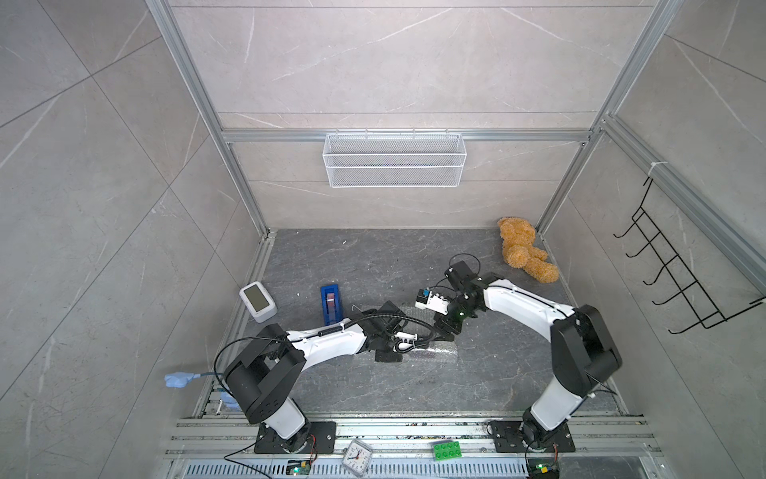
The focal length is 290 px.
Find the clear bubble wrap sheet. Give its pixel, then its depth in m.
(442, 351), 0.842 m
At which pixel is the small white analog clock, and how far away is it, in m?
(357, 456), 0.708 m
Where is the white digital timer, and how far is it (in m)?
(259, 302), 0.964 m
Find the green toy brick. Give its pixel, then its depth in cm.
(450, 450), 70.1 cm
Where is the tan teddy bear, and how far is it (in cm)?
(515, 246), 96.9 cm
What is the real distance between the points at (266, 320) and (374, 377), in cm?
40.4
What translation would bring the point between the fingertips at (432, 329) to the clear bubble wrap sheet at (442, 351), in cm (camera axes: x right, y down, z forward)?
2.3, 5.6, -3.3
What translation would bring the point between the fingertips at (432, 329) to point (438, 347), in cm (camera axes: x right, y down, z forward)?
1.2, 4.7, -2.9
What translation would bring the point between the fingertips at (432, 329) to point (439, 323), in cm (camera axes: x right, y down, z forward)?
0.6, -3.7, -8.5
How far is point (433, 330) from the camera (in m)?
0.798
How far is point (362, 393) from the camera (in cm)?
82.5
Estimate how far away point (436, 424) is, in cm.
78.5
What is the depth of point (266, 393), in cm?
43.5
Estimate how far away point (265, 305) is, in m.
0.951
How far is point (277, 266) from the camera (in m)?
1.117
